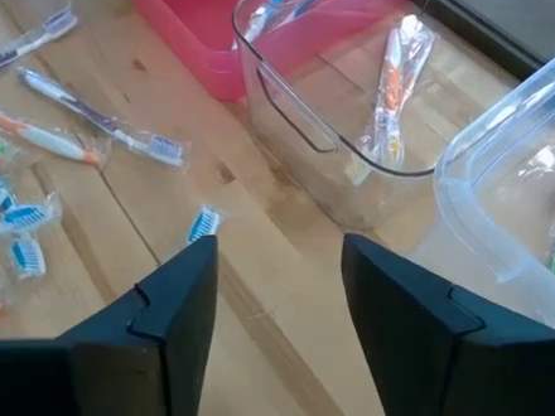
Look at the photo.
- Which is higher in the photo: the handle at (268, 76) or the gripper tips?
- The handle at (268, 76).
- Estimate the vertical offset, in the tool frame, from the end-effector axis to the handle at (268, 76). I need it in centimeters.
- Up by 2.9 cm.
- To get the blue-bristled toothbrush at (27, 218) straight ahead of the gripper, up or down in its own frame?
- Down.
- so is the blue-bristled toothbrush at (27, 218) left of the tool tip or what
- Yep.
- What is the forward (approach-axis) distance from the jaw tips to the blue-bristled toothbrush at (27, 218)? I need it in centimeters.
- 15.9 cm.
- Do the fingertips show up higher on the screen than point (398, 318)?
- Yep.
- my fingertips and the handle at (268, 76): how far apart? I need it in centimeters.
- 17.2 cm.
